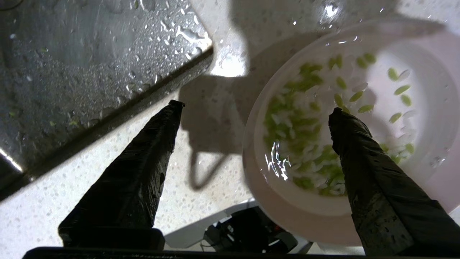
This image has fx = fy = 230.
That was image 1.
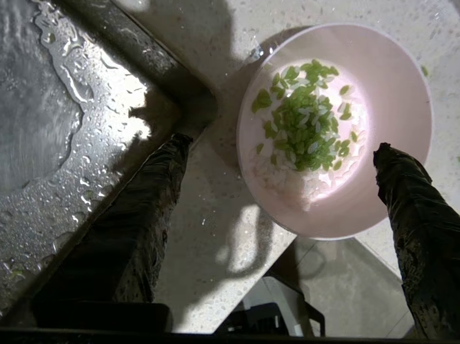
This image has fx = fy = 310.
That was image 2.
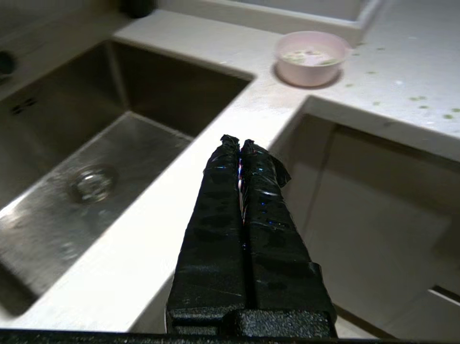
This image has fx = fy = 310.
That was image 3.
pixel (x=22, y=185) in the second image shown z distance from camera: 393 millimeters
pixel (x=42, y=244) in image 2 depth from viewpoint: 408 millimeters
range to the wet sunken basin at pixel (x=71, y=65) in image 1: 353 millimeters
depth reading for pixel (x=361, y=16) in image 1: 127 millimeters
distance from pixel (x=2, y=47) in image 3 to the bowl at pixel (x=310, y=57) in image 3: 604 millimeters
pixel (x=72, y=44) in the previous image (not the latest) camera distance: 370 millimeters
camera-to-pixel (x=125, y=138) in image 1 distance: 169 millimeters
